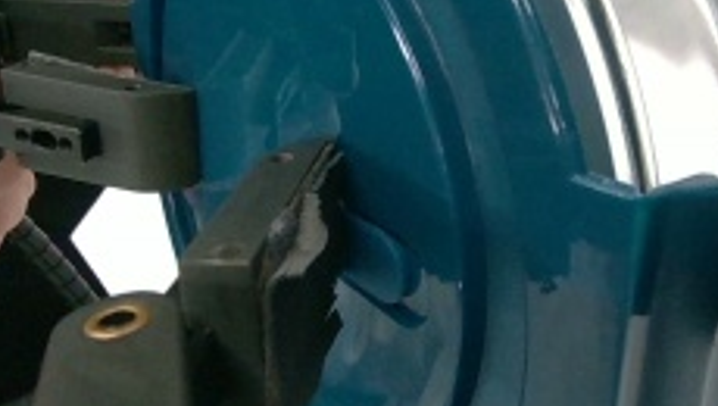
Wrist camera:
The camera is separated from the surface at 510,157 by 0.075 m.
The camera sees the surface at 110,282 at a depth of 0.469 m.
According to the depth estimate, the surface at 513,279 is 0.079 m from the camera.
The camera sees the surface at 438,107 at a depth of 0.082 m.
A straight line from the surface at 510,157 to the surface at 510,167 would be 0.001 m long.
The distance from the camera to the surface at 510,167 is 0.075 m.
